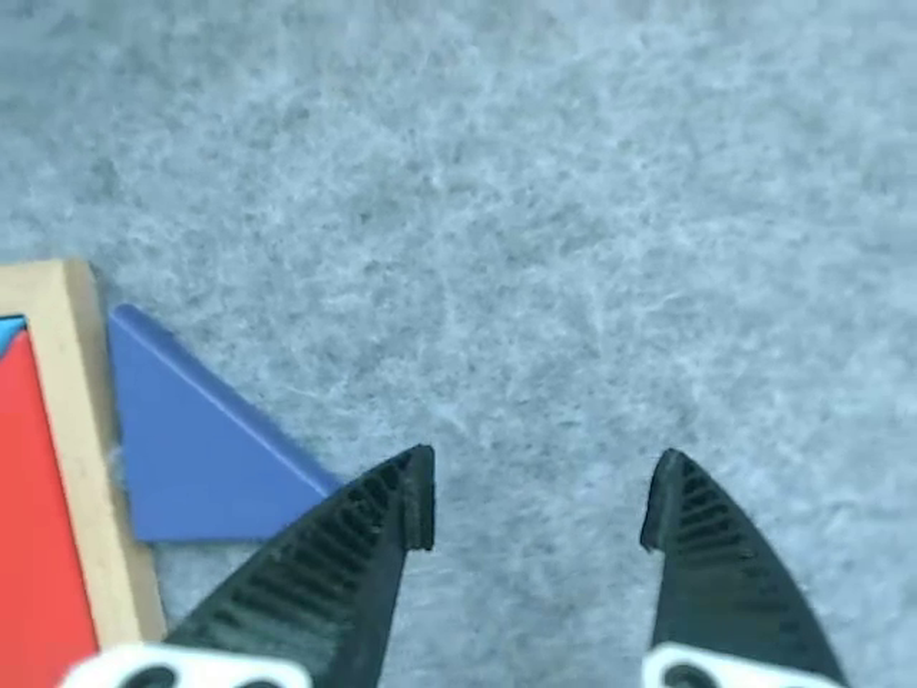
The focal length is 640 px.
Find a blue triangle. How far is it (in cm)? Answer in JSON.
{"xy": [188, 446], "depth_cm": 12.6}
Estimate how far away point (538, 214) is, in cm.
12.6
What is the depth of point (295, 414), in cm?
13.3
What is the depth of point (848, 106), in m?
0.12
